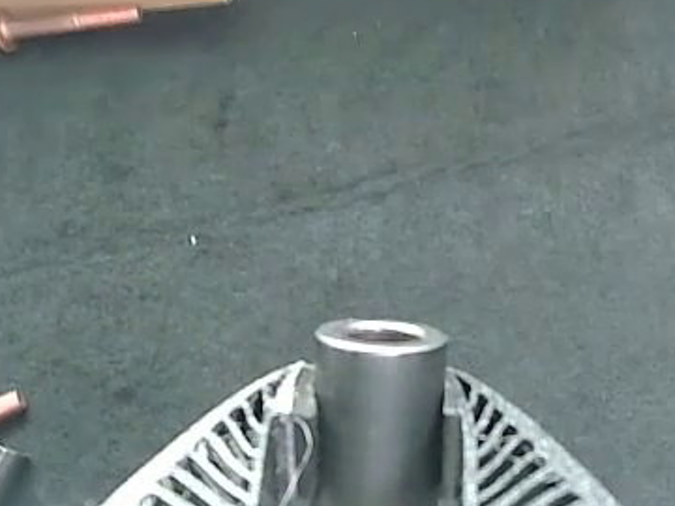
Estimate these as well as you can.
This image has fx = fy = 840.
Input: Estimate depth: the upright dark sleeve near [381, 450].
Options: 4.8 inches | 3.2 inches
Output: 4.8 inches
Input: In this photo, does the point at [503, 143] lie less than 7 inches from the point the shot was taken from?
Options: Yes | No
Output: No
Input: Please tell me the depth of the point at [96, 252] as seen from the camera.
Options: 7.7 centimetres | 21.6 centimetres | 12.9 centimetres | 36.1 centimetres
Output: 36.1 centimetres
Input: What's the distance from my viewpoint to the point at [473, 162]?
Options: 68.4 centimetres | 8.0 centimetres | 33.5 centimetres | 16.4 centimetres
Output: 33.5 centimetres
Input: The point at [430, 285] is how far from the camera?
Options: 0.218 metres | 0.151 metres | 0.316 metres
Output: 0.316 metres
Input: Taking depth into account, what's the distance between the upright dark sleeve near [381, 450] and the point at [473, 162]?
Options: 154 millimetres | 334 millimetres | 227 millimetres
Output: 227 millimetres
